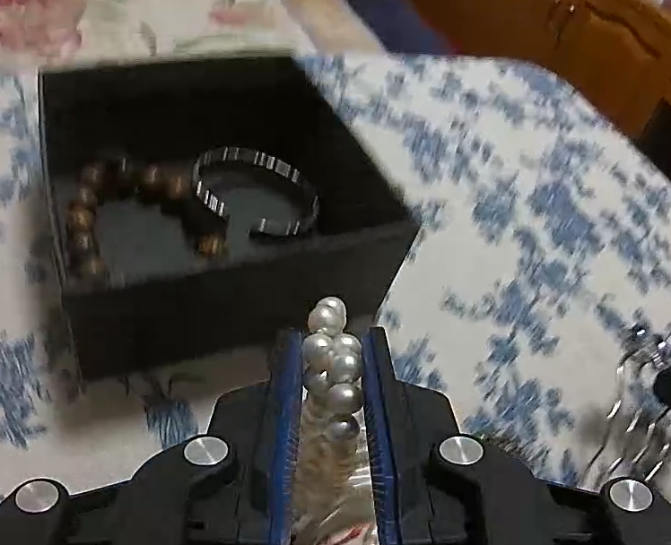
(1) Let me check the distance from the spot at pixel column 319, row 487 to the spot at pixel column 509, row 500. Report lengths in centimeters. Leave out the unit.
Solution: 8.2
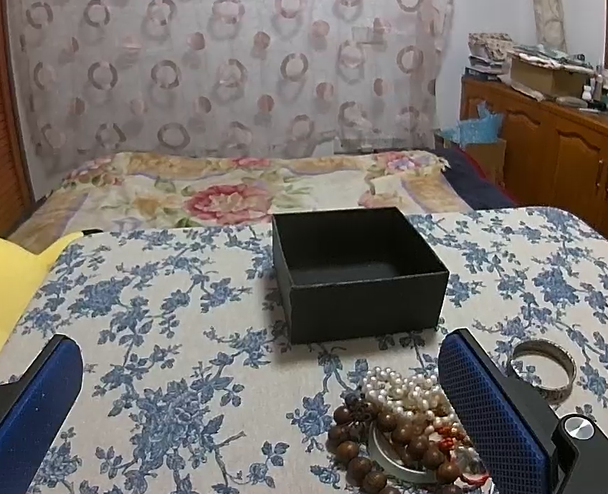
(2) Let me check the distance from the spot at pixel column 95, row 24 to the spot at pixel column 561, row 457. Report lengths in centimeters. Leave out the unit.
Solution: 231.4
